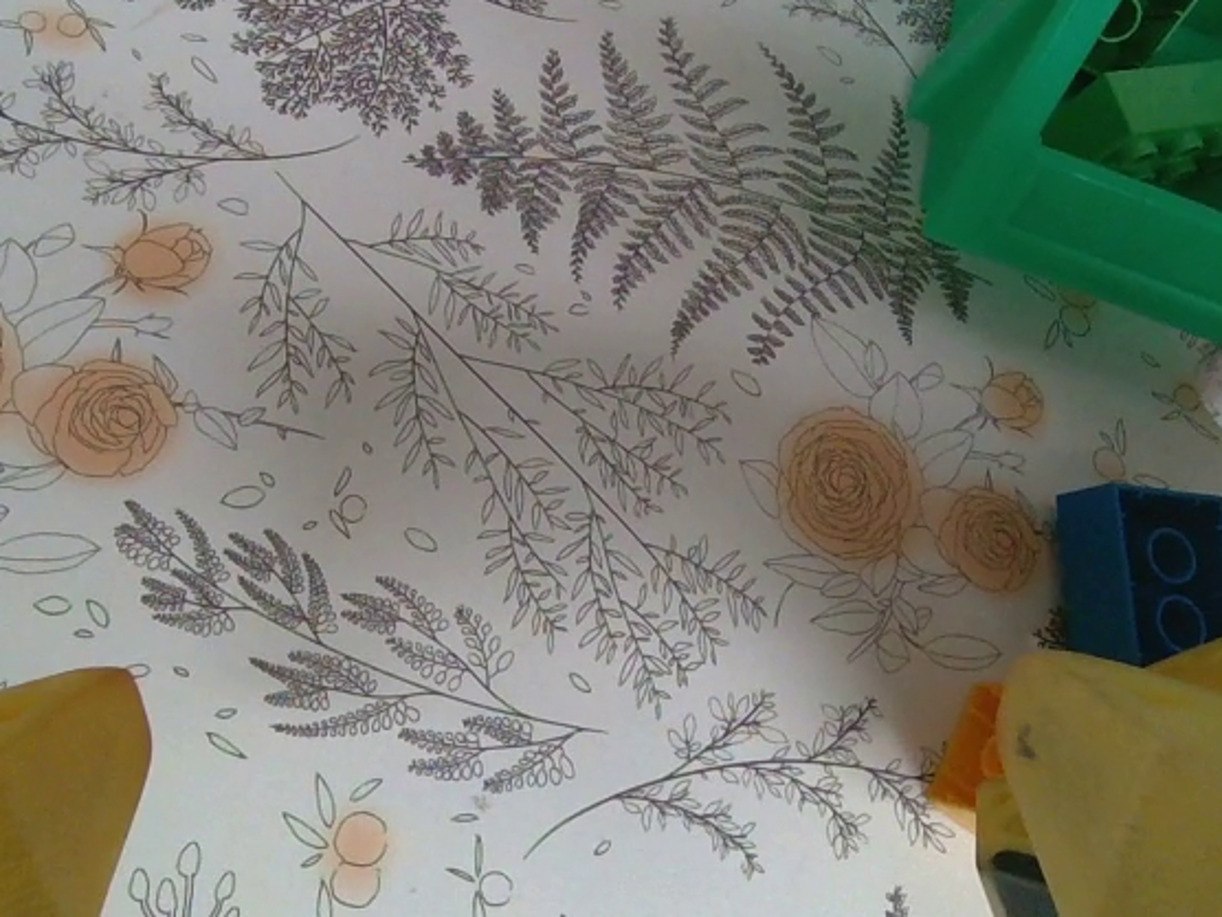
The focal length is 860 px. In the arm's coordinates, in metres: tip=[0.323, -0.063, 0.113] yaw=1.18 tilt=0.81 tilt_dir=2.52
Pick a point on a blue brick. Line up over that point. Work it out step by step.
Blue brick: pixel (1146, 555)
Where the gripper would land: (466, 696)
Gap right in the picture ≈ 0.159 m
Gap up in the picture ≈ 0.029 m
Picture right, in the arm's axes = (cos(yaw), sin(yaw)) = (cos(1.18), sin(1.18)) = (0.381, 0.925)
Picture up, in the arm's axes = (-sin(yaw), cos(yaw)) = (-0.925, 0.381)
Move = gap right × picture right + gap up × picture up = 0.159 × (0.381, 0.925) + 0.029 × (-0.925, 0.381) = (0.034, 0.158) m
New position = tip + move = (0.323, -0.063) + (0.034, 0.158) = (0.357, 0.095) m
Length of the move = √(0.034² + 0.158²) = 0.162 m
Lined up before moving (within 0.02 m)? 0.162 ≥ 0.02, so no
